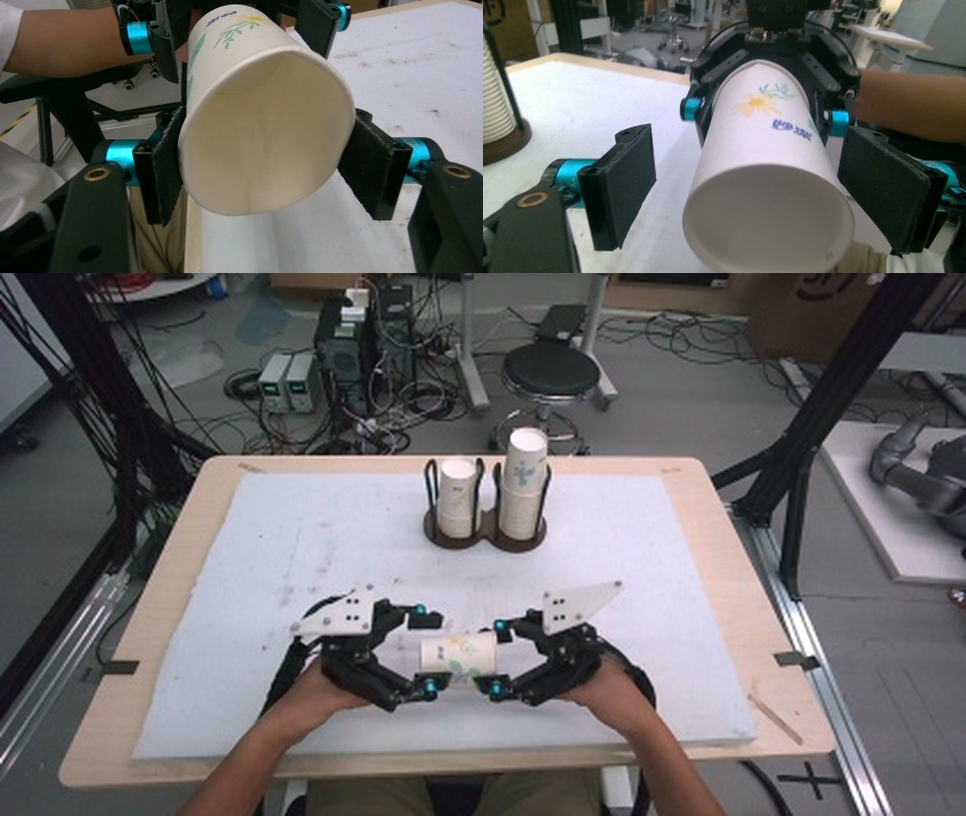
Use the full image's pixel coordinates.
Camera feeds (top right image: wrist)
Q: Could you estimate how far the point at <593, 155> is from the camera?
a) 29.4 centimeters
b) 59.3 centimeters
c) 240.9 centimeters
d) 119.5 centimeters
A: a
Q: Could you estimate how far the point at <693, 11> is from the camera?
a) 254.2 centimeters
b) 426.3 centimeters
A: b
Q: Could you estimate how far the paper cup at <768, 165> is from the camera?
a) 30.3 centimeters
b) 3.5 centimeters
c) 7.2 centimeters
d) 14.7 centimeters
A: c
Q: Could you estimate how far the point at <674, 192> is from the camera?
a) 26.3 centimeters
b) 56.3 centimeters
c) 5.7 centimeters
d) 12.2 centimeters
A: a
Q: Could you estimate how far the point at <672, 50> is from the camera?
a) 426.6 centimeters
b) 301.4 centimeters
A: b
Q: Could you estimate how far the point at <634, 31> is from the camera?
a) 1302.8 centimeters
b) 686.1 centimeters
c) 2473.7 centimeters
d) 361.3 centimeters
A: d
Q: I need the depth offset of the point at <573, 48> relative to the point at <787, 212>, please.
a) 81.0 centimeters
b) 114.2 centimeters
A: b
